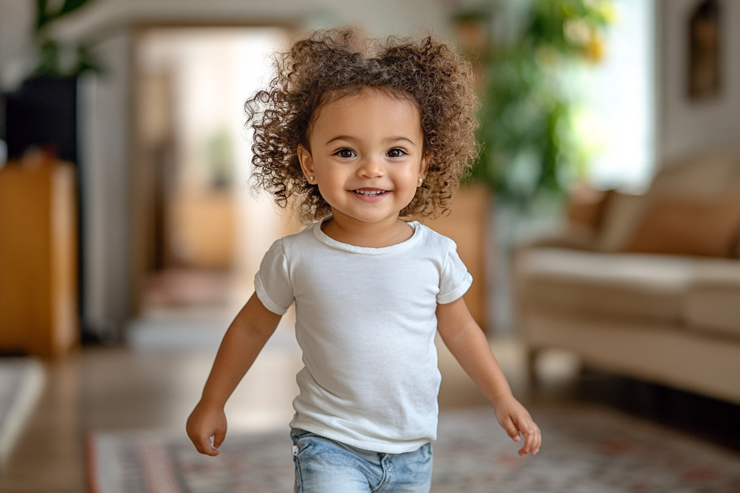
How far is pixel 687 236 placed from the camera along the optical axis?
2.61 m

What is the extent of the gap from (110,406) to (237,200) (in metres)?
4.58

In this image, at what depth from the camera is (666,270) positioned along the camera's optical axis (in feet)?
7.59

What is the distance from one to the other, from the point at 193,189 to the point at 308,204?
624 centimetres

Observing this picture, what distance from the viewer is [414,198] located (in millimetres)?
1179

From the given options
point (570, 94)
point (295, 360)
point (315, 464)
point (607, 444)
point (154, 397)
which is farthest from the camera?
point (570, 94)

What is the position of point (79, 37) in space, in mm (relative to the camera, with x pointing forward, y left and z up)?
(4703, 1708, 1227)

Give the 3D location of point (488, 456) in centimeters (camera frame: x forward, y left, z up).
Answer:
(203, -30, -53)

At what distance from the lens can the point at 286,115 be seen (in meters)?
1.08

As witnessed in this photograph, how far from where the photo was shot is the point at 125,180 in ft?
15.7

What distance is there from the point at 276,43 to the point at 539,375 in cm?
324

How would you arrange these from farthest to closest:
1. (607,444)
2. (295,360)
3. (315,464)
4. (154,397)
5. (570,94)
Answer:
(570,94)
(295,360)
(154,397)
(607,444)
(315,464)

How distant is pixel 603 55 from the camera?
4.19 metres

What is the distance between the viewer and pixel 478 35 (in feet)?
15.8

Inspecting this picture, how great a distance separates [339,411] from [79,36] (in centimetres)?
429

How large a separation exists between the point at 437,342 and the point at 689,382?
2.26 metres

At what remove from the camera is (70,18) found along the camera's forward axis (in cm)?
469

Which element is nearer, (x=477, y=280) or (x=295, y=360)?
(x=295, y=360)

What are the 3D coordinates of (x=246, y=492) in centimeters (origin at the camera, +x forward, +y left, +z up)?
(175, 27, -54)

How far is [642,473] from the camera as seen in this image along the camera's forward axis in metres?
1.86

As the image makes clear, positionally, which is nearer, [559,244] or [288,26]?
[559,244]

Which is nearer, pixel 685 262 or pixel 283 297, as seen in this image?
pixel 283 297

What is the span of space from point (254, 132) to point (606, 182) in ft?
11.7
